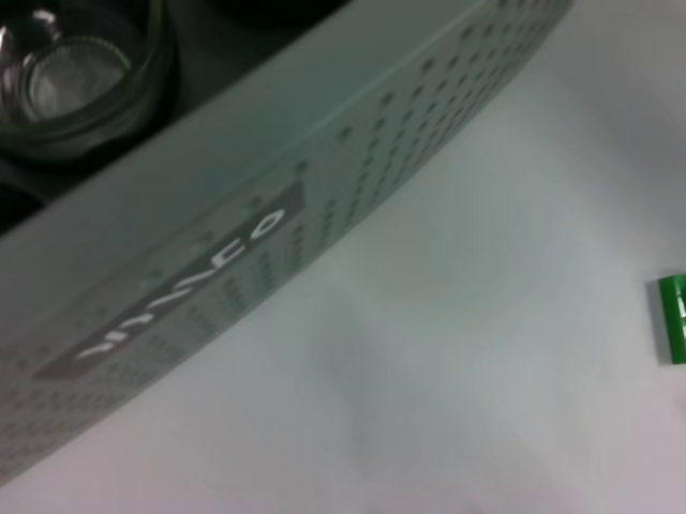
How much distance separates the camera from the surface at (555, 34)? -> about 26.1 cm
If I'm looking through this camera, how far away is the surface at (519, 422)? -> about 22.6 cm
Depth reading at the surface at (294, 304)? -> about 22.8 cm
Find the distance between the surface at (248, 60) and the camera. -> about 23.9 cm
Which is closer: the surface at (115, 123), the surface at (384, 85)? -> the surface at (384, 85)
the depth at the surface at (442, 257)? -> about 23.7 cm
